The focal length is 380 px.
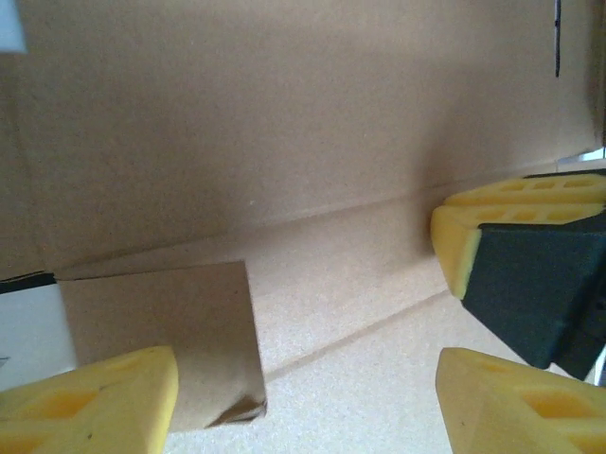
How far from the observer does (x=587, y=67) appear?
258 mm

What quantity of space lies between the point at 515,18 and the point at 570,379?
7.96 inches

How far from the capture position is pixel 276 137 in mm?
125

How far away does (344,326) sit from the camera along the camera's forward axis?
150 millimetres

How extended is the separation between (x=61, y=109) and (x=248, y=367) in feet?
0.30

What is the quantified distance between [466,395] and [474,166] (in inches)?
5.55

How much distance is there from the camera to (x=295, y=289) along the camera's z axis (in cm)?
13.5

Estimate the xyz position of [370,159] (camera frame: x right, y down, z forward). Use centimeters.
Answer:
(2.8, -2.8, 15.0)

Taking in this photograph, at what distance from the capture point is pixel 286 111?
12.6 cm

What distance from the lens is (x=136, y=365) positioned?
0.08 metres

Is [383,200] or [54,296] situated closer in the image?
[54,296]

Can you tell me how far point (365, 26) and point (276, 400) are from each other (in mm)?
143

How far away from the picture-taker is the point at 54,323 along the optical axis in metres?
0.09

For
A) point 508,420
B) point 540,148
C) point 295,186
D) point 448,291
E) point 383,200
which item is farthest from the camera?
point 540,148

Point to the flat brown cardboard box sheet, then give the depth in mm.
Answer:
(284,123), 126 mm

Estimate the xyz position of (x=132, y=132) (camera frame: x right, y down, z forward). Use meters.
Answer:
(-0.045, -0.026, 0.100)

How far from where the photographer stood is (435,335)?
0.608 ft

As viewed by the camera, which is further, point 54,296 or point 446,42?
point 446,42
